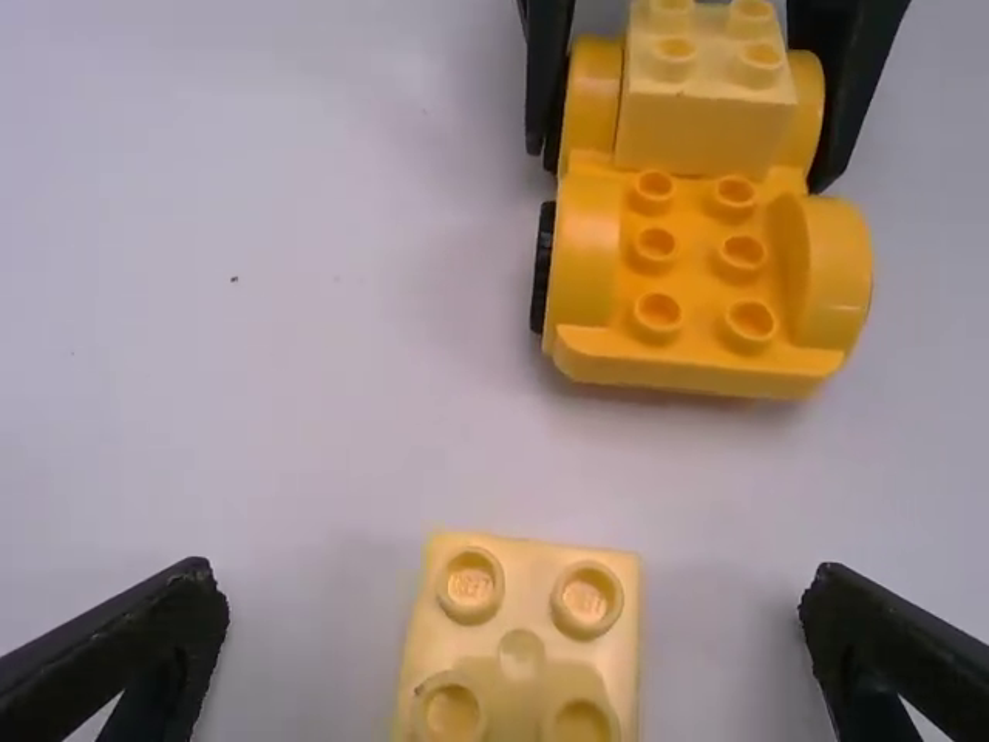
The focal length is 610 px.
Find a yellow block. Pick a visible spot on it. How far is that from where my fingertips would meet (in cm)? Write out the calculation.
Where the fingertips would meet: pixel (510, 595), depth ≈ 9.5 cm
Yellow block: pixel (523, 629), depth ≈ 8.2 cm
Forward = object depth - fingertip depth = 8.2 - 9.5 = -1.3 cm
Right of the fingertips ≈ 0.2 cm
Down from the fingertips ≈ 0.0 cm
Straight-line distance = √(forward² + right² + down²) = √((-1.3)² + 0.2² + 0.0²) = 1.3 cm
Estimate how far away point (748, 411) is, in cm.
12.4
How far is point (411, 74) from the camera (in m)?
0.179
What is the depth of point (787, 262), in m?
0.110
